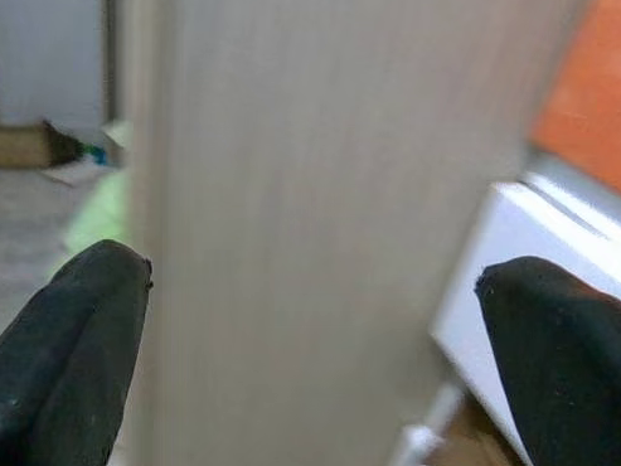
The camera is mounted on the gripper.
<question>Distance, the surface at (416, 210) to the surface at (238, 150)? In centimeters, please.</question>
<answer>About 13.2cm.</answer>
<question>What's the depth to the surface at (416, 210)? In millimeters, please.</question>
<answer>About 349mm.</answer>
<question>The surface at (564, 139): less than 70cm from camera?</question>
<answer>Yep.</answer>
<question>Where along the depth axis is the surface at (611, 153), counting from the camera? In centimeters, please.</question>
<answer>About 30.2cm.</answer>
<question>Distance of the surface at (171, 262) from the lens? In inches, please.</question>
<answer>About 12.2in.</answer>
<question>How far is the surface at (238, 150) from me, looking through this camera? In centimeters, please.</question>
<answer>About 28.3cm.</answer>
